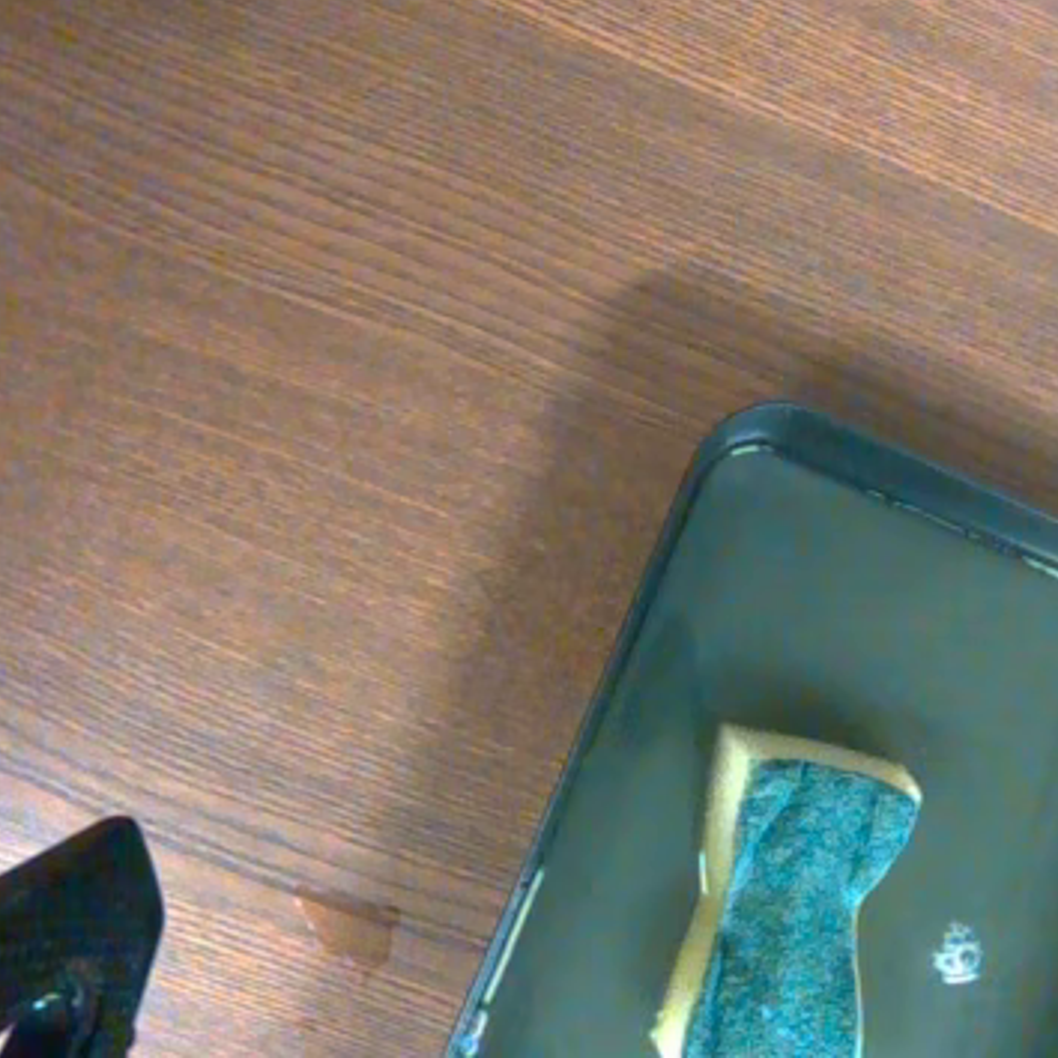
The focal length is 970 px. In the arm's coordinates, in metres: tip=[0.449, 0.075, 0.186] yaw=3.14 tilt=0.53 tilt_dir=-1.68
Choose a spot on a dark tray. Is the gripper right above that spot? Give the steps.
Dark tray: at (883, 614)
Going straight down, the gripper lands at: (597, 682)
Error right in the image ≈ 0.086 m
Error up in the image ≈ 0.020 m
Image right, in the arm's axes = (cos(yaw), sin(yaw)) = (cos(3.14), sin(3.14)) = (-1.000, 0.002)
Image up, in the arm's axes = (-sin(yaw), cos(yaw)) = (-0.002, -1.000)
Move = error right · image right + error up · image up = 0.086 · (-1.000, 0.002) + 0.020 · (-0.002, -1.000) = (-0.086, -0.020) m
Target = tip + move = (0.449, 0.075) + (-0.086, -0.020) = (0.363, 0.055) m
Length of the move = √((-0.086)² + (-0.020)²) = 0.088 m
Lined up (within 0.02 m)? 0.088 ≥ 0.02, so no
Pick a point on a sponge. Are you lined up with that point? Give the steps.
Sponge: at (808, 802)
Going straight down, the gripper lands at: (597, 682)
Error right in the image ≈ 0.056 m
Error up in the image ≈ -0.030 m
Image right, in the arm's axes = (cos(yaw), sin(yaw)) = (cos(3.14), sin(3.14)) = (-1.000, 0.002)
Image up, in the arm's axes = (-sin(yaw), cos(yaw)) = (-0.002, -1.000)
Move = error right · image right + error up · image up = 0.056 · (-1.000, 0.002) + (-0.030) · (-0.002, -1.000) = (-0.056, 0.030) m
Target = tip + move = (0.449, 0.075) + (-0.056, 0.030) = (0.393, 0.105) m
Length of the move = √((-0.056)² + 0.030²) = 0.064 m
Lined up (within 0.02 m)? 0.064 ≥ 0.02, so no
